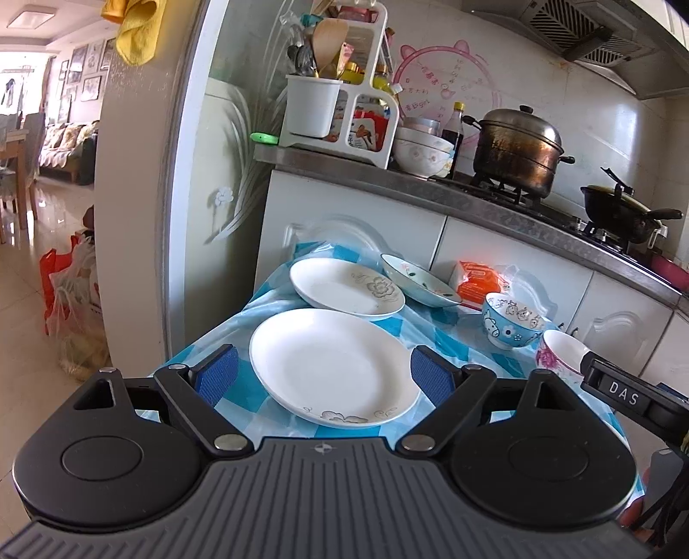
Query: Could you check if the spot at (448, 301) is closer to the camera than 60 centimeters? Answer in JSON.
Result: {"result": true}
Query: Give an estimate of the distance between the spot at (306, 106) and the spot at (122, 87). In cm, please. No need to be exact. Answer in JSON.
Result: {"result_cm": 37}
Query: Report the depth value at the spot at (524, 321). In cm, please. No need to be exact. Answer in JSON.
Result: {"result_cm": 45}
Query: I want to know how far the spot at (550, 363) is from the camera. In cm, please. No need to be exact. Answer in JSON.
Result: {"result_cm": 32}
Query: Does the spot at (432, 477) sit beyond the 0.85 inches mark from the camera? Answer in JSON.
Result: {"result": true}
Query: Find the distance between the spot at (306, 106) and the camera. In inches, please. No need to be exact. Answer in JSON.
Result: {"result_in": 22}
